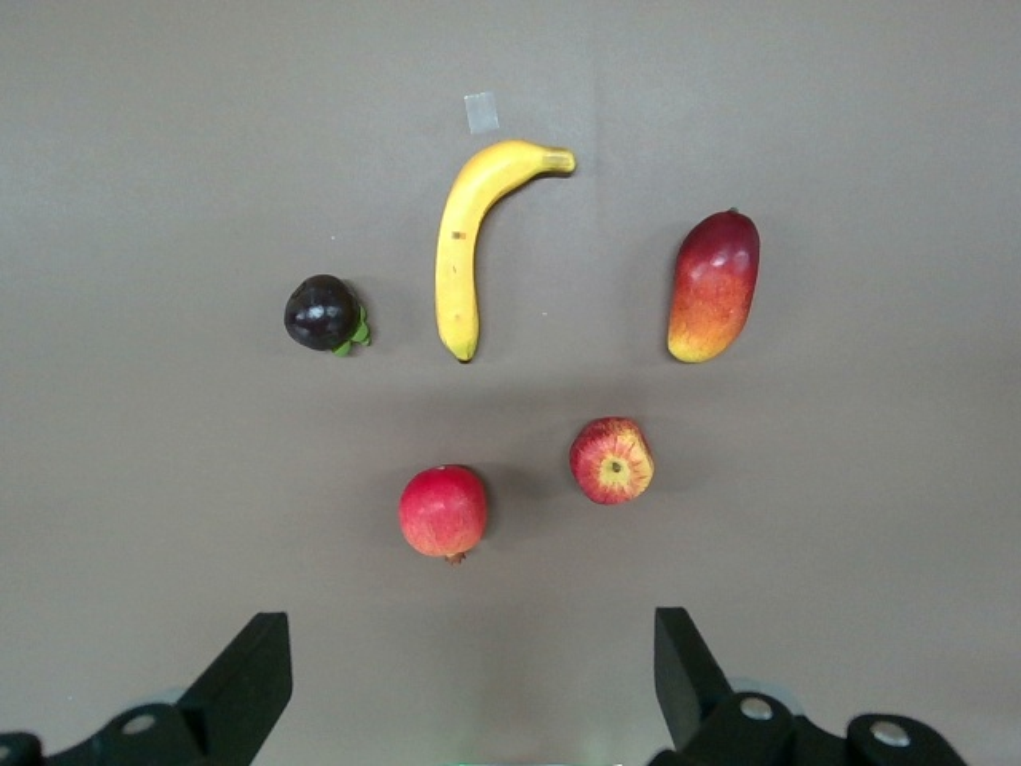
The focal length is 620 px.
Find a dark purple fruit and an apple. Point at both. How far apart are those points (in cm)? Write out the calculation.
Dark purple fruit: pixel (324, 311), depth ≈ 49.3 cm
Apple: pixel (611, 458), depth ≈ 49.8 cm
Difference across the image ≈ 25.8 cm
Depth difference = 49.8 − 49.3 = 0.5 cm
Total distance = √(difference across the image² + depth difference²) = √(25.8² + 0.5²) = 25.8 cm
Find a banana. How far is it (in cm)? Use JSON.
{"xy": [504, 166], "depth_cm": 47.9}
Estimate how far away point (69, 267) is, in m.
0.55
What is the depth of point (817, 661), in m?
0.60
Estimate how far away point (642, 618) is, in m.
0.60
